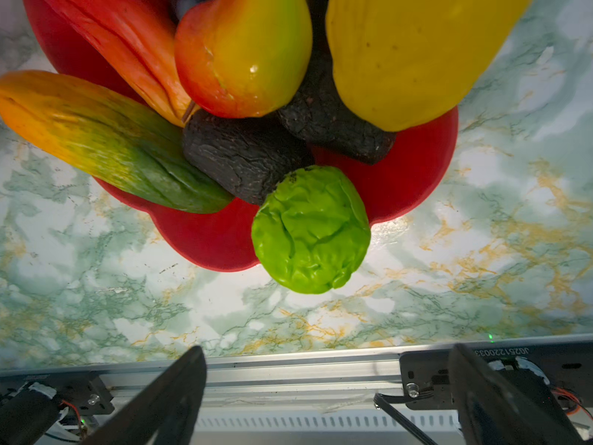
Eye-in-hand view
Of the pair the spot at (551, 50) and the spot at (580, 348), the one farther out is the spot at (580, 348).
The camera's distance to the spot at (393, 39) comes out to 8 centimeters.
Measured from the camera, the farther of the spot at (169, 246) and the spot at (72, 53) is the spot at (169, 246).
The distance between the lens and the spot at (58, 19) is 16 centimeters.
Along the camera's viewing axis, the spot at (202, 201) is 18 centimeters out.
The real-world distance between the spot at (72, 53) and the spot at (202, 201) is approximately 11 centimeters.
Between the spot at (58, 19) and the spot at (393, 39), the distance is 20 centimeters.
